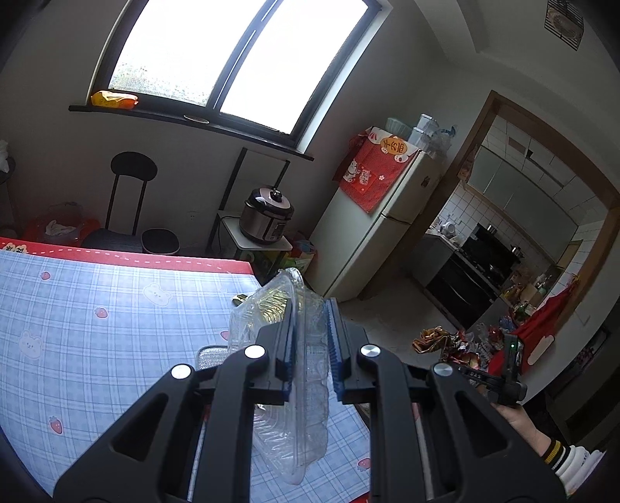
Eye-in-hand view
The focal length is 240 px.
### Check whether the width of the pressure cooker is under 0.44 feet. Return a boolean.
false

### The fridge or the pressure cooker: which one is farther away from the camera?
fridge

